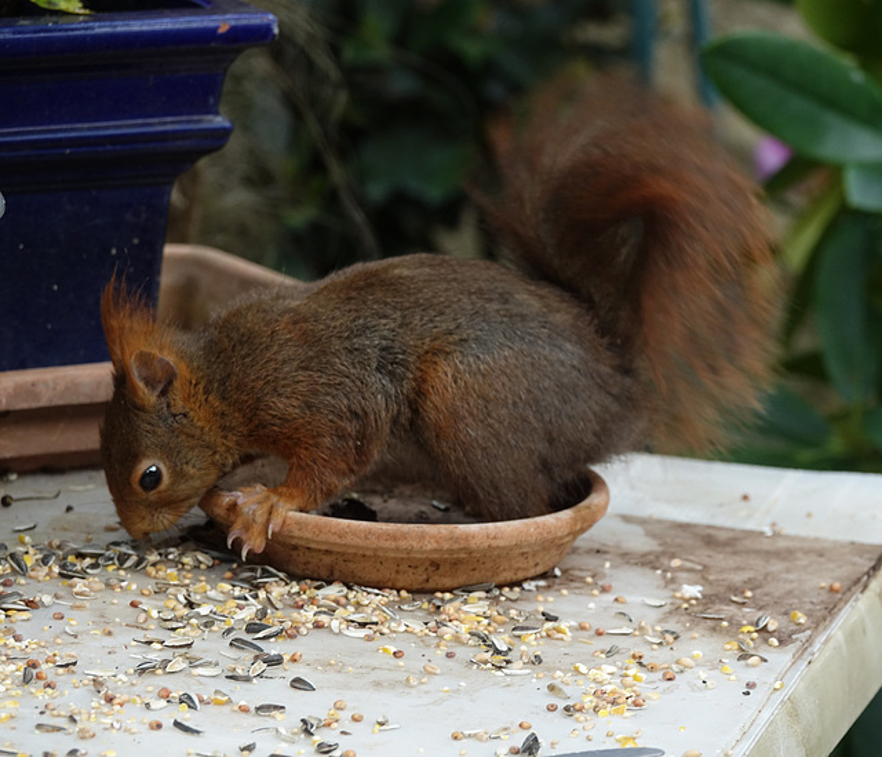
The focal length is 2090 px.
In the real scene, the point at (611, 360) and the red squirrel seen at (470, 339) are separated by 5.7 centimetres, point to point.
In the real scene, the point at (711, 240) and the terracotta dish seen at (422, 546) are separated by 14.7 centimetres, point to point.
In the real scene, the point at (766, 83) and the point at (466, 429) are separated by 33.5 centimetres, point to point.
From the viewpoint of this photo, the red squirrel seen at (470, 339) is 72.9 centimetres away.
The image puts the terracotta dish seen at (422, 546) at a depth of 69.6 centimetres.
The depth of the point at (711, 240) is 72.5 centimetres.
